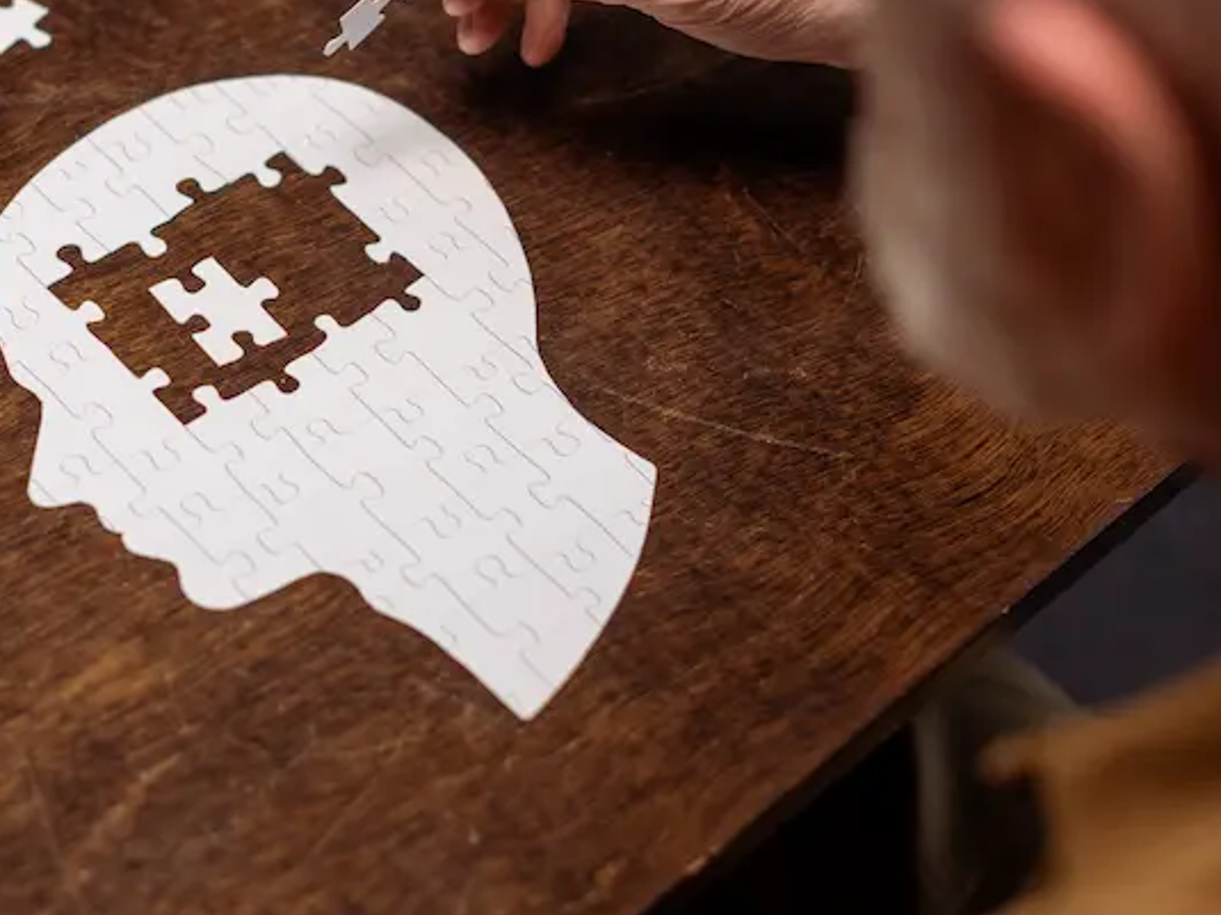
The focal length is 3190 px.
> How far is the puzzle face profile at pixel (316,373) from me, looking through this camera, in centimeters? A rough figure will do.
It's about 86 centimeters away.
